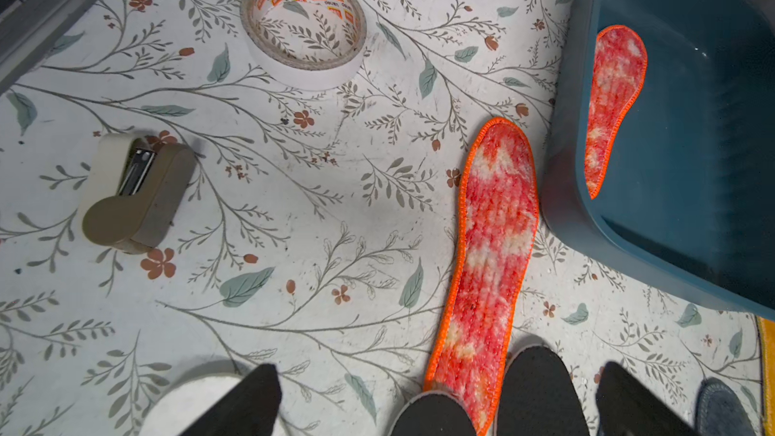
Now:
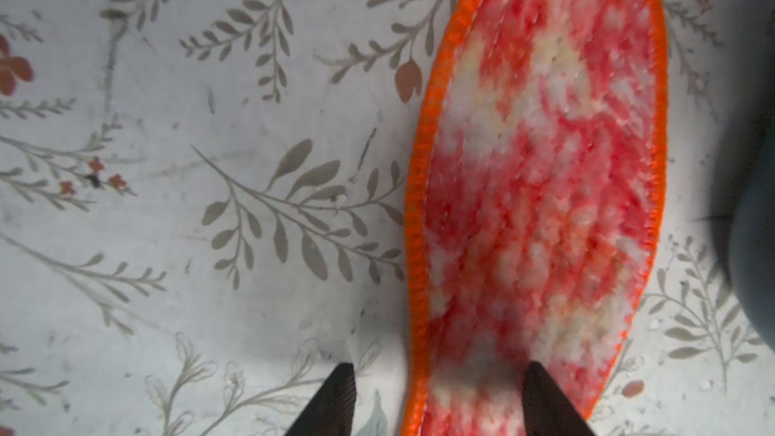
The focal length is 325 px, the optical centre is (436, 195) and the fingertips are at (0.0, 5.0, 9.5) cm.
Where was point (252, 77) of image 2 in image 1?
[386, 136]
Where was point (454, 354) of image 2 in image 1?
[475, 245]
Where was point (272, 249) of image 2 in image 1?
[385, 193]
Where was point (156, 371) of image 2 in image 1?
[329, 236]
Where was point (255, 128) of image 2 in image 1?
[384, 151]
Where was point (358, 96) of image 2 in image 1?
[419, 147]
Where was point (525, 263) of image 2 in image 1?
[497, 216]
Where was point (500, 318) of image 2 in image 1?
[490, 235]
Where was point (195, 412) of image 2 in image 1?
[342, 258]
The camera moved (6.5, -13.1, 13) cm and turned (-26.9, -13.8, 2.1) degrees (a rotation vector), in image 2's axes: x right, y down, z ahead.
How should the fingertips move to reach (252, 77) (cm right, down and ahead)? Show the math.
Same point in image 1: (386, 136)
Lens distortion: small
With the camera's turn undone = (386, 136) rotated by (26.9, 13.8, -2.1) degrees = (458, -50)
Parallax in x = 458 - 252 = 206 px
Pixels from centre = 458 - 436 = 22 px
Depth = (focal length · move right - pixels from centre · move ahead) / parallax = (325 · 6.5 - 22 · 13) / 206 = (2112.5 - 286) / 206 = 1826.5 / 206 = 8.9 cm
Right of the camera ≈ -5.0 cm
Down from the camera ≈ -3.0 cm
Offset = (right, down, depth) - fingertips = (-5.0, -3.0, 8.9) - (0.0, 5.0, 9.5) = (-5.0, -8.0, -0.6) cm
Would closing now pinch that exact spot? no
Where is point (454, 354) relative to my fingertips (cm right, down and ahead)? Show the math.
Same point in image 1: (475, 245)
Lens distortion: small
With the camera's turn undone = (475, 245) rotated by (26.9, 13.8, -2.1) degrees = (563, 83)
Parallax in y = 83 - 354 = -271 px
Pixels from centre = 83 - 195 = -112 px
Depth = (focal length · move down - pixels from centre · move ahead) / parallax = (325 · (-13.1) - (-112) · 13) / (-271) = (-4257.5 - (-1456)) / (-271) = -2801.5 / (-271) = 10.3 cm
Right of the camera ≈ 0.5 cm
Down from the camera ≈ 4.7 cm
Offset = (right, down, depth) - fingertips = (0.5, 4.7, 10.3) - (0.0, 5.0, 9.5) = (0.5, -0.3, 0.8) cm
Would closing now pinch that exact spot? maybe
